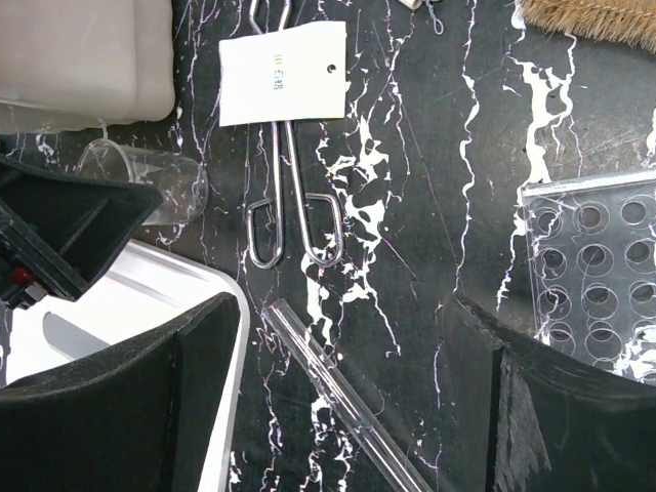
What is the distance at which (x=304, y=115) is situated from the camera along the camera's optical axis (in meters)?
0.286

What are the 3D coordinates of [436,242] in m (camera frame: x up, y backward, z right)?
(0.002, -0.256, 0.063)

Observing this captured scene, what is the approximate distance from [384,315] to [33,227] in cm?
19.3

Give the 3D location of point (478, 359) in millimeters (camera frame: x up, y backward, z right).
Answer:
(-27, -104, 36)

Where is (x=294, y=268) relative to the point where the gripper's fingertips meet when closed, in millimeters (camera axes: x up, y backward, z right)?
(4, -159, -26)

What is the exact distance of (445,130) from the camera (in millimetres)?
248

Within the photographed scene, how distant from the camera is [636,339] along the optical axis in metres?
0.206

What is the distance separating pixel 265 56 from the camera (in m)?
0.295

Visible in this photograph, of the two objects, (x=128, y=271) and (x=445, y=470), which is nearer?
(x=445, y=470)

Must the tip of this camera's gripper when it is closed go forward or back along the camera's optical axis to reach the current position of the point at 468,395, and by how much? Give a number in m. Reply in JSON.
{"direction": "back", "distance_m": 0.037}

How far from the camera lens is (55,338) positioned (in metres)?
0.435

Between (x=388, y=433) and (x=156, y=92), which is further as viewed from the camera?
(x=156, y=92)

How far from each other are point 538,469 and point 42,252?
225mm

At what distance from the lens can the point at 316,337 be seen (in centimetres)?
30.4

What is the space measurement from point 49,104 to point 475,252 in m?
0.259

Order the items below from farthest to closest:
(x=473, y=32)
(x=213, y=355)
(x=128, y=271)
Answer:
(x=128, y=271), (x=473, y=32), (x=213, y=355)

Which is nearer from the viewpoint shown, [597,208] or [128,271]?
[597,208]

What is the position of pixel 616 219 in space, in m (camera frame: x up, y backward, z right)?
(0.013, -0.206, 0.141)

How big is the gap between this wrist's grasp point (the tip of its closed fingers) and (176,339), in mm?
59

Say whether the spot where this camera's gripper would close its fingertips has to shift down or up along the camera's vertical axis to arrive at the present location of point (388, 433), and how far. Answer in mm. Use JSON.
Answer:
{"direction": "down", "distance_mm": 101}

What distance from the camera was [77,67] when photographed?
27.0cm

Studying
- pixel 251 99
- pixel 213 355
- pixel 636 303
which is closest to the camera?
pixel 213 355

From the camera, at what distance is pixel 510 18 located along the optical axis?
227 millimetres

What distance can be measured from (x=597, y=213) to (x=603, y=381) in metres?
0.170

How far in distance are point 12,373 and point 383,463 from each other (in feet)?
1.352

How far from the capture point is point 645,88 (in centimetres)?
19.8

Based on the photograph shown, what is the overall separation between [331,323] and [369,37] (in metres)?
0.182
